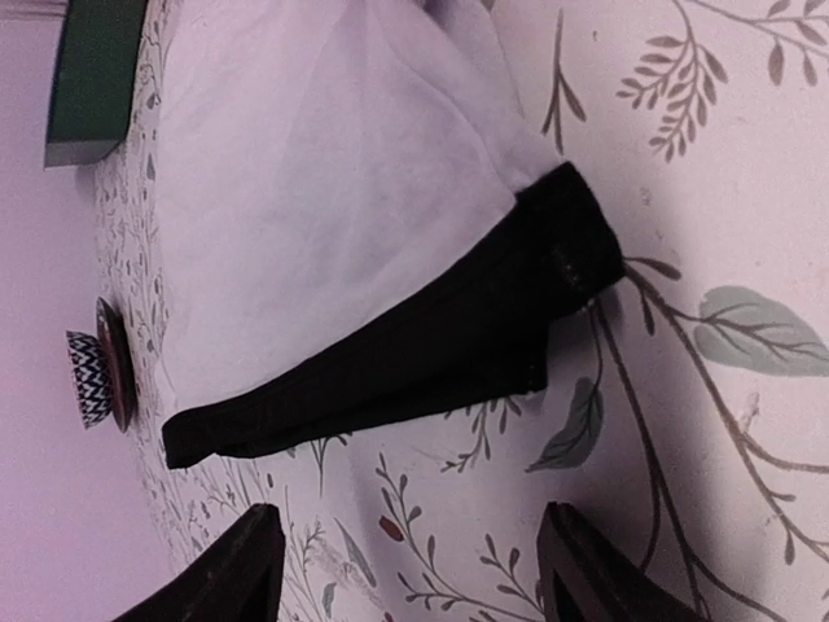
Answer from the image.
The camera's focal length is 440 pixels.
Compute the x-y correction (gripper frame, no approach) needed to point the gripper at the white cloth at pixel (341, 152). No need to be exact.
Move 2 centimeters left and 7 centimeters up to align with the white cloth.
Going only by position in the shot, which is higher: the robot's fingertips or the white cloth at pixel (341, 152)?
The white cloth at pixel (341, 152) is higher in the shot.
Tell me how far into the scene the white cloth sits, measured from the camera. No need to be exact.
Its depth is about 12 centimeters.
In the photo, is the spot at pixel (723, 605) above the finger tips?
No.
